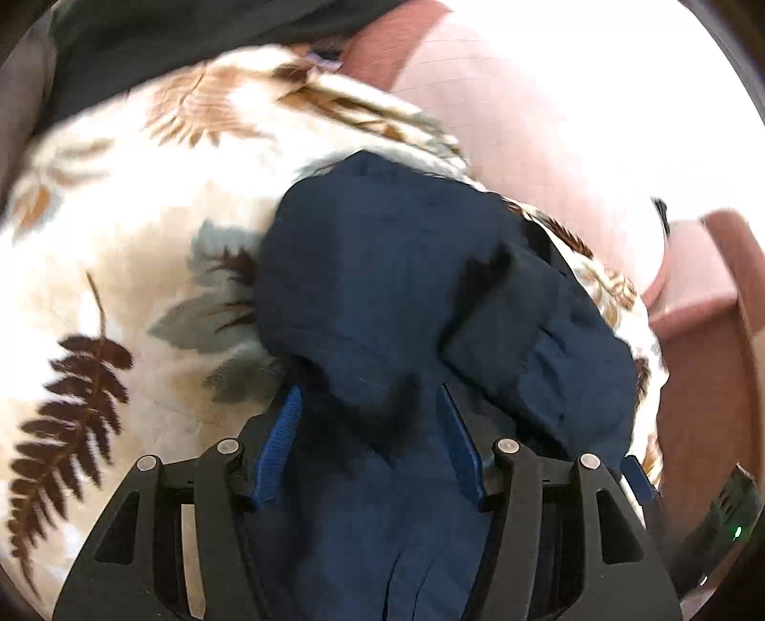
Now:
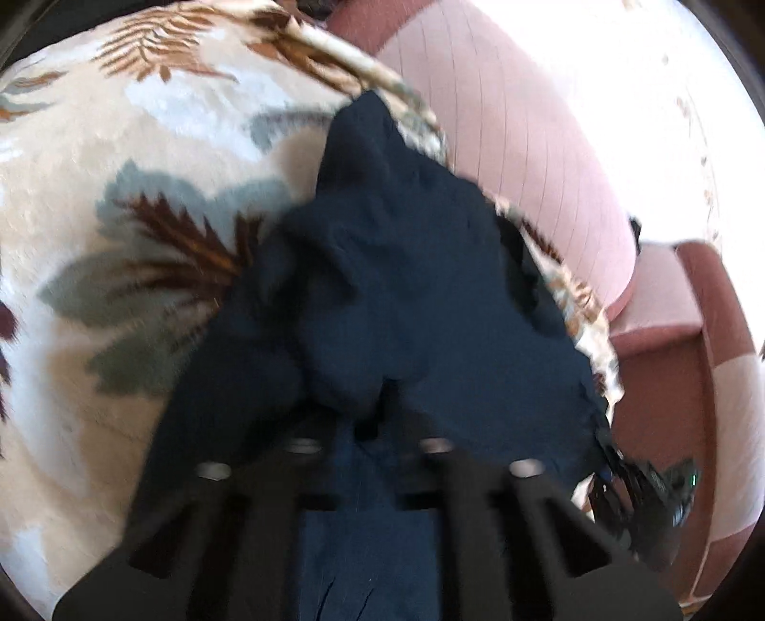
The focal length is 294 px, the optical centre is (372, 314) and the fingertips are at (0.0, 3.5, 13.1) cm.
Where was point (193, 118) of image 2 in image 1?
[250, 177]
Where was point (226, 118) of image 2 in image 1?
[278, 173]
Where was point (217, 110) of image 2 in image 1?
[269, 168]
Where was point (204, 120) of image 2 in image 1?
[260, 178]
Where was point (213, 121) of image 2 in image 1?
[268, 178]
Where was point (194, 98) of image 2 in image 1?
[246, 158]
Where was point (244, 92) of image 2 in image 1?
[287, 148]
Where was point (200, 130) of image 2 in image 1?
[259, 187]
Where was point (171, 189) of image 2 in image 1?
[249, 242]
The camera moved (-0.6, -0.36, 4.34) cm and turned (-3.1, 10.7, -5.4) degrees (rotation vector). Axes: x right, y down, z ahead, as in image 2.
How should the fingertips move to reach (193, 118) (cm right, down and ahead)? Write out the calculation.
Same point in image 1: (250, 177)
Lens distortion: too large to triangulate
Depth by eye ≈ 12.2 cm
Right of the camera ≈ -10.8 cm
Down from the camera ≈ -11.8 cm
From the fingertips = (right, down, depth) − fingertips = (-10.8, -11.8, 12.2) − (0.0, 3.5, 13.1) = (-10.8, -15.3, -0.9) cm
Between the fingers? no
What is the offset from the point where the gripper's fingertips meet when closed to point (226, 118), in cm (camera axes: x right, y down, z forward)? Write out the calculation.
Same point in image 1: (278, 173)
Lens distortion: too large to triangulate
Depth by eye ≈ 14.0 cm
Right of the camera ≈ -9.4 cm
Down from the camera ≈ -12.6 cm
From the fingertips = (right, down, depth) − fingertips = (-9.4, -12.6, 14.0) − (0.0, 3.5, 13.1) = (-9.4, -16.1, 0.9) cm
Between the fingers? no
